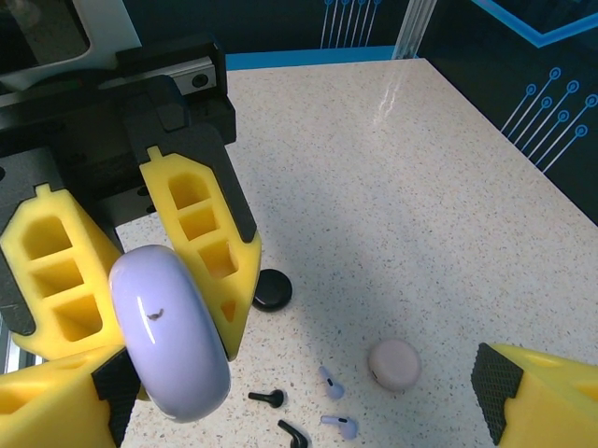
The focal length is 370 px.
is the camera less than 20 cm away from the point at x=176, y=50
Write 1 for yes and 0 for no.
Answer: 1
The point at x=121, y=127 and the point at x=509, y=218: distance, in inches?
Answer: roughly 21.6 in
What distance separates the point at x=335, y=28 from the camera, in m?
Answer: 0.772 m from the camera.
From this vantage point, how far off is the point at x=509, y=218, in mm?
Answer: Depth: 530 mm.
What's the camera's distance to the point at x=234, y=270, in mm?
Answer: 116 mm from the camera.
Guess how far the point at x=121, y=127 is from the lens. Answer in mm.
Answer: Roughly 119 mm.
